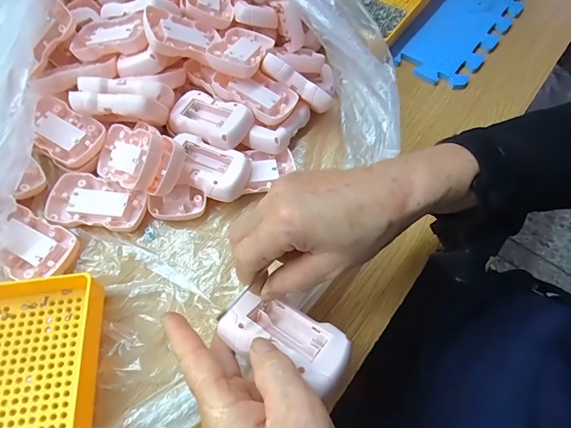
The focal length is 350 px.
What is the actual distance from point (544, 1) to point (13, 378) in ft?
2.950

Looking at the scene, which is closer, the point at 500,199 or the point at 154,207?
the point at 500,199

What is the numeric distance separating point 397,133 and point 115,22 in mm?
336

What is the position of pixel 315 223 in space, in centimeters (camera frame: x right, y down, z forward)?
(1.7, 0.5, 19.6)

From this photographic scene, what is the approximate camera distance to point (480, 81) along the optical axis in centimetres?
46.9

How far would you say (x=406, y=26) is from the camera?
49.0 centimetres

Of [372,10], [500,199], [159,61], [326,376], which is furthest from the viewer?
[372,10]

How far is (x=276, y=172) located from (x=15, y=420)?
0.946 feet

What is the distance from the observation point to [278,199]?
8.18 inches

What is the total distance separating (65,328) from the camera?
0.278 meters

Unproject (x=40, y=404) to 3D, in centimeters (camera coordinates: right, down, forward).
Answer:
(-17.8, 13.9, 25.1)

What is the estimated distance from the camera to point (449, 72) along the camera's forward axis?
46.5cm

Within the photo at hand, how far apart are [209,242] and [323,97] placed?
0.646ft

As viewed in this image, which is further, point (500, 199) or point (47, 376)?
point (47, 376)

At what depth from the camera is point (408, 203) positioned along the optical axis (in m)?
0.207

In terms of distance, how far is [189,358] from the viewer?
0.198 m

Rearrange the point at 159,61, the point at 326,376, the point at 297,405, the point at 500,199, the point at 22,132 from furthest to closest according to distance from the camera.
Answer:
the point at 159,61 → the point at 22,132 → the point at 500,199 → the point at 326,376 → the point at 297,405

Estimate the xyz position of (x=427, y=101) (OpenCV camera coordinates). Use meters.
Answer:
(0.184, -0.146, 0.448)

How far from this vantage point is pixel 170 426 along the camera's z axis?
9.69 inches

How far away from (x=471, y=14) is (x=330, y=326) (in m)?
0.556

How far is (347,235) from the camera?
19.9cm

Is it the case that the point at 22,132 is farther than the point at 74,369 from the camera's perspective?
Yes

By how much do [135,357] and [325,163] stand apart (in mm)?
261
